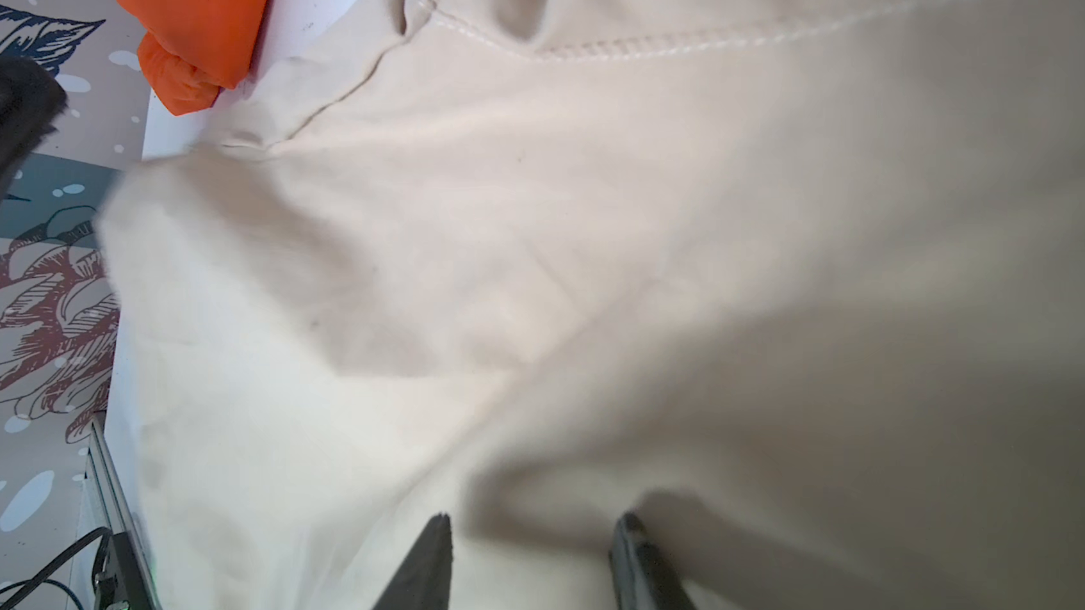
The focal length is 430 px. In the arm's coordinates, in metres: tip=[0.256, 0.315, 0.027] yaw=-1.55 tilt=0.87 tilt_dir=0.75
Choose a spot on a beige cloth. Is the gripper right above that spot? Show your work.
Beige cloth: at (679, 221)
Where the gripper would land: (545, 527)
Offset right in the image: about 0.036 m
Offset up in the image: about 0.060 m
Image right, in the arm's axes = (cos(yaw), sin(yaw)) = (cos(-1.55), sin(-1.55)) = (0.021, -1.000)
Image up, in the arm's axes = (-sin(yaw), cos(yaw)) = (1.000, 0.021)
Move = offset right * image right + offset up * image up = 0.036 * (0.021, -1.000) + 0.060 * (1.000, 0.021) = (0.061, -0.035) m
Goal = tip + move = (0.256, 0.315) + (0.061, -0.035) = (0.317, 0.280) m
Length of the move = sqrt(0.061^2 + (-0.035)^2) = 0.070 m
Lined up (within 0.02 m)? 0.070 >= 0.02, so no
